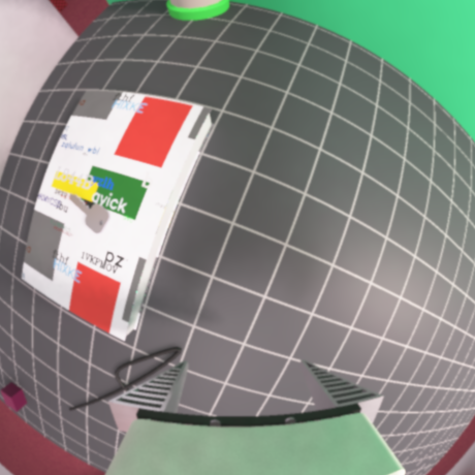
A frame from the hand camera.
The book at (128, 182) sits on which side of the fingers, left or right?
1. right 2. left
2
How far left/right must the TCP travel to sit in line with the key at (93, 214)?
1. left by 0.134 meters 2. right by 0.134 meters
1
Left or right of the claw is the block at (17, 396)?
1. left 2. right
1
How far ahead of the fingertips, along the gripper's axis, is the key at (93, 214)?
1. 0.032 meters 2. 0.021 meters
1
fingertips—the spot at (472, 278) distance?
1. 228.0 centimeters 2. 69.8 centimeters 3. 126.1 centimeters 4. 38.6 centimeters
4
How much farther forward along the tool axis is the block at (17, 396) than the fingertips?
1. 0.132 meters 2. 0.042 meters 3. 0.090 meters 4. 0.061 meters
2
